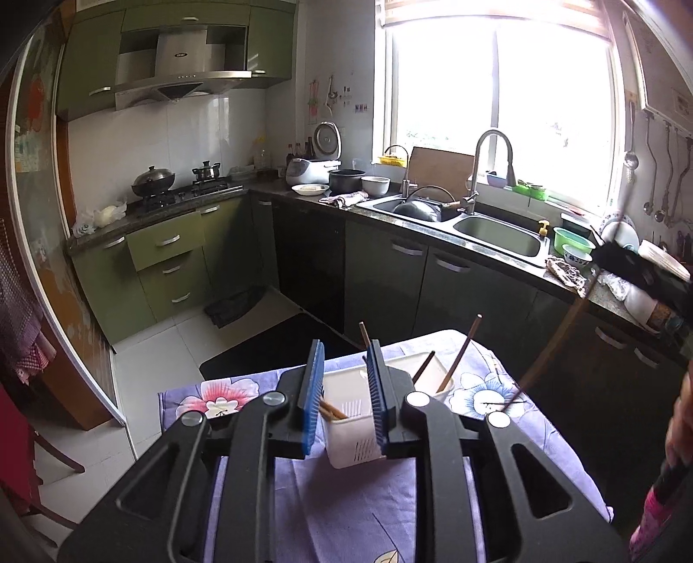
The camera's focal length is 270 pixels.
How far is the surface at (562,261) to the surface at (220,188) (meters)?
1.94 meters.
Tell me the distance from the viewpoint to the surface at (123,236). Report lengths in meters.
1.12 meters.
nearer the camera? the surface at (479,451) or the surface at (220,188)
The surface at (479,451).
